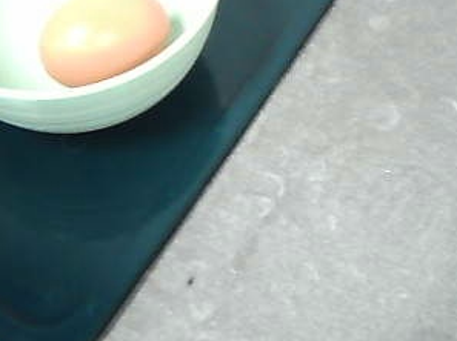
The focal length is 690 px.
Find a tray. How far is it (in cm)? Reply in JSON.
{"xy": [25, 231], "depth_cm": 29.2}
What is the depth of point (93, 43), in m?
0.285
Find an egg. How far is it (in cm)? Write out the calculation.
Location: (106, 29)
Opposite edges: (41, 53), (164, 12)
Size in the image = sqrt((164 - 41)^2 + (53 - 12)^2) = 130 px
Physical size: about 5.5 cm
Distance = focal length * physical size / size in the image = 690 * 5.5 / 130 = 29.2 cm
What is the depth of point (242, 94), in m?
0.314
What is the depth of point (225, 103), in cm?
31.6
